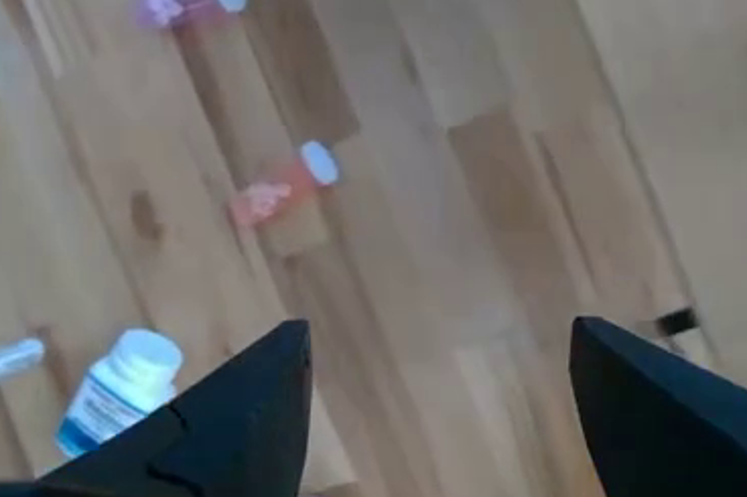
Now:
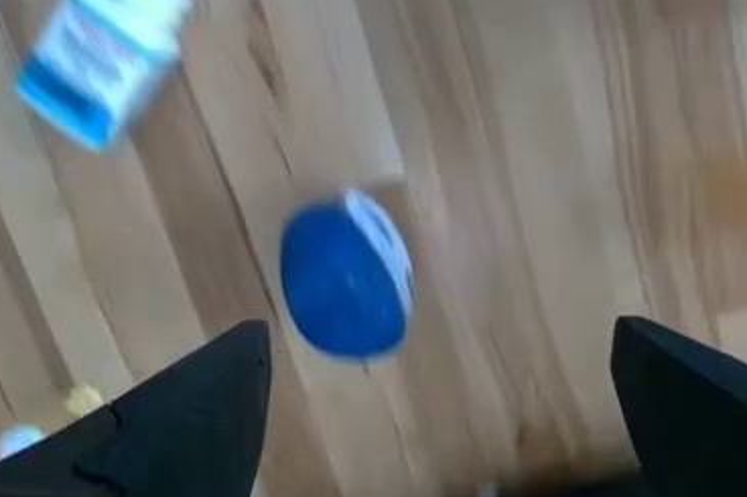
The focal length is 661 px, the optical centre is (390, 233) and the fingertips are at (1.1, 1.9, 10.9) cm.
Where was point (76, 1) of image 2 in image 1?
[95, 379]
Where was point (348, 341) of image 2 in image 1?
out of view
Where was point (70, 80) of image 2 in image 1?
[92, 435]
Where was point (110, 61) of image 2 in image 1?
[120, 421]
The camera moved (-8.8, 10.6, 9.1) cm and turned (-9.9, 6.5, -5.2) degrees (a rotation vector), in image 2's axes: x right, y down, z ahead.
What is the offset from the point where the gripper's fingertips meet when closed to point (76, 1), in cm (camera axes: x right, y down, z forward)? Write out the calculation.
Match in image 1: (95, 379)
Lens distortion: small
With the camera's turn undone = (95, 379) rotated by (9.9, -6.5, 5.2) degrees = (-1, 236)
Parallax in y = 236 - 1 = 235 px
Pixels from centre = 236 - 233 = 3 px
Depth = (focal length * move down - pixels from centre * move ahead) / parallax = (661 * 10.6 - 3 * 9.1) / 235 = (7006.6 - 27.3) / 235 = 6979.3 / 235 = 29.7 cm
Right of the camera: about -14.3 cm
Down from the camera: about -10.6 cm
Offset = (right, down, depth) - fingertips = (-14.3, -10.6, 29.7) - (1.1, 1.9, 10.9) = (-15.4, -12.5, 18.8) cm
Would the fingertips close on that exact spot? no
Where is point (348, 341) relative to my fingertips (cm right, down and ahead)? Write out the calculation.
Match in image 1: out of view, so can't triangulate
Estimated depth: about 26.4 cm
Right of the camera = (x - centre x) * depth / focal length = (348 - 390) * 26.4 / 661 = -1.7 cm
Down from the camera = (y - centre y) * depth / focal length = (341 - 233) * 26.4 / 661 = 4.3 cm
Offset = (right, down, depth) - fingertips = (-1.7, 4.3, 26.4) - (1.1, 1.9, 10.9) = (-2.8, 2.4, 15.5) cm
Would the fingertips close on that exact spot? no
